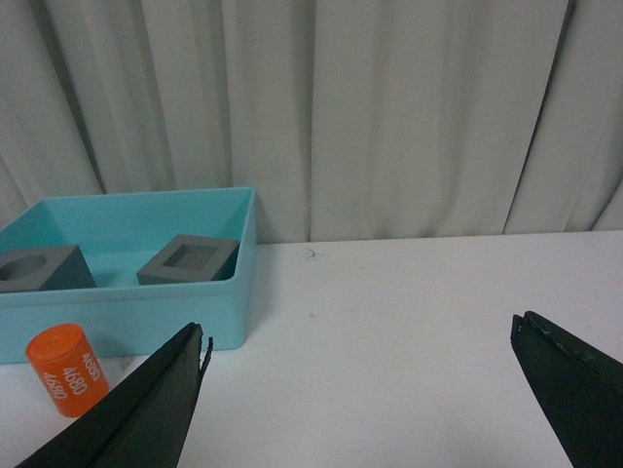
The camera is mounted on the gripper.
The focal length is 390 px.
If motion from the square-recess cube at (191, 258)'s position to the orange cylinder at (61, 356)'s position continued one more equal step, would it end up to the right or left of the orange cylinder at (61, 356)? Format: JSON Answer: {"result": "left"}
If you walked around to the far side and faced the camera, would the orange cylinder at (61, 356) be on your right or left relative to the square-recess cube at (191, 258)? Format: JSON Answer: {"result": "right"}
